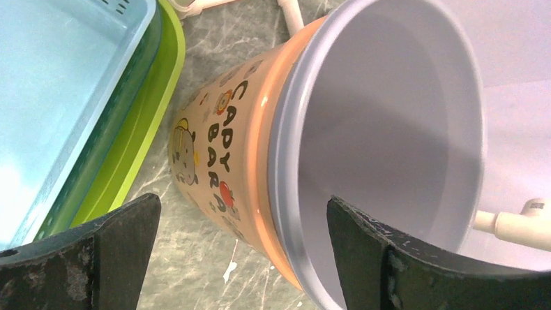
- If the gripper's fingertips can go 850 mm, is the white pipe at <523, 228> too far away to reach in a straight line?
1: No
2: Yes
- 1: No
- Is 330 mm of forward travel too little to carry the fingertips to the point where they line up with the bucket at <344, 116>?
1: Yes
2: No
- 2: No
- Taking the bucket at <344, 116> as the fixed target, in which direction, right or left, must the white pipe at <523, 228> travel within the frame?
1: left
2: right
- 1: left
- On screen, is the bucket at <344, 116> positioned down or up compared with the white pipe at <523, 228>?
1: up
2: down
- 1: up
